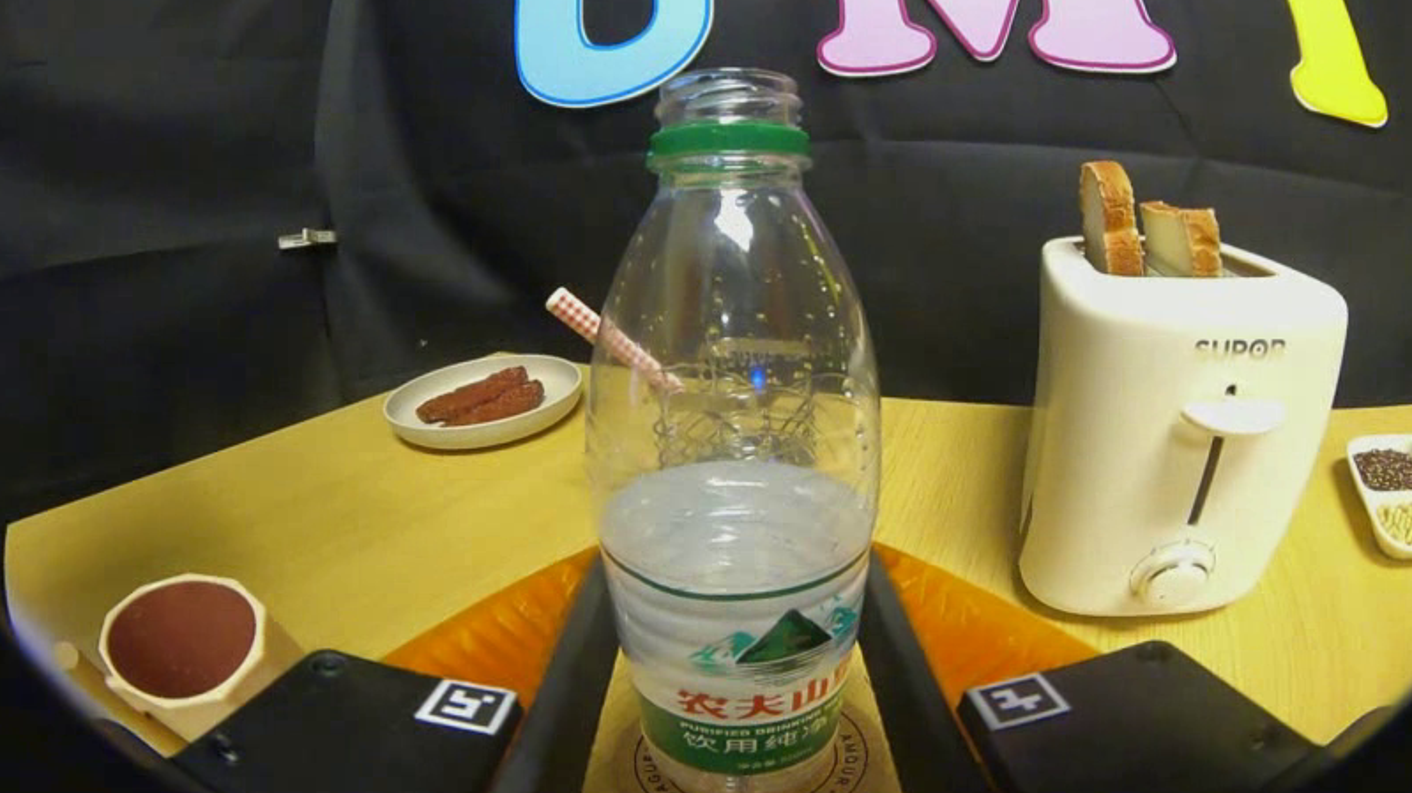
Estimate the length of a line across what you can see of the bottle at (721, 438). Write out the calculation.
Physical span: about 5.5 cm
Edges: (587, 438), (879, 438)
Apparent span = 879 - 587 = 292 px
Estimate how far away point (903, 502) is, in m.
0.29
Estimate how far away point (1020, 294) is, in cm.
47.8
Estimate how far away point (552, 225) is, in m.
0.70
